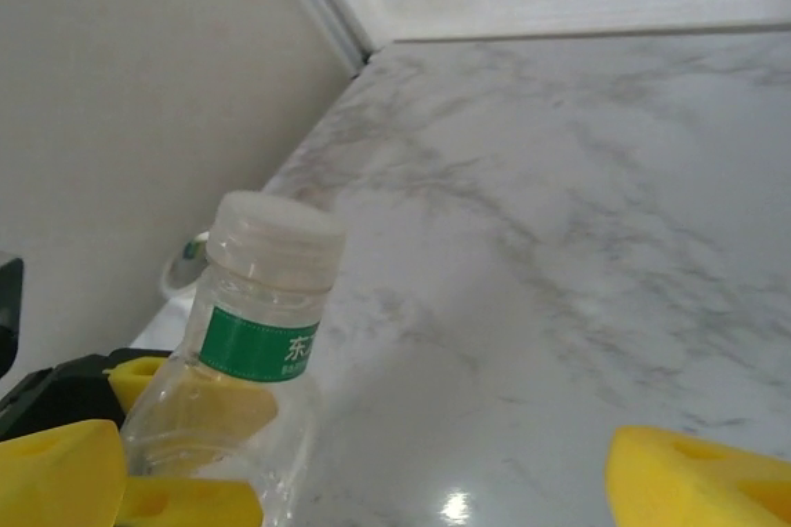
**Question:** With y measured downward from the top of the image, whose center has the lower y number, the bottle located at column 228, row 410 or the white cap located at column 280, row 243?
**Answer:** the white cap

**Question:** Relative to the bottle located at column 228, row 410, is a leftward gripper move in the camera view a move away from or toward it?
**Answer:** toward

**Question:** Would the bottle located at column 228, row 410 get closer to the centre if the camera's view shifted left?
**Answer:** yes

